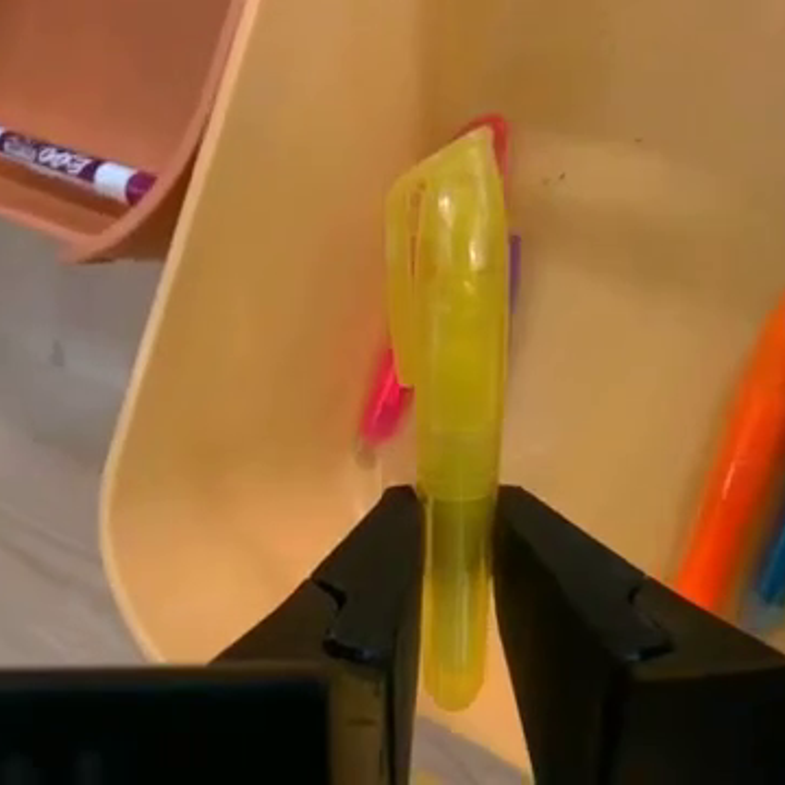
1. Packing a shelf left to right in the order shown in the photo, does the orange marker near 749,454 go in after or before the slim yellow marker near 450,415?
after
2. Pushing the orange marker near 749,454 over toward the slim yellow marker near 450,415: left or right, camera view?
left
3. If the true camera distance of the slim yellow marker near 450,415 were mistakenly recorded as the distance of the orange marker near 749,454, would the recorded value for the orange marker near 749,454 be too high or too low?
too low
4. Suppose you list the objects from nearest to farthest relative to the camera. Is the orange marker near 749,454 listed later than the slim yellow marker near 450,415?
yes
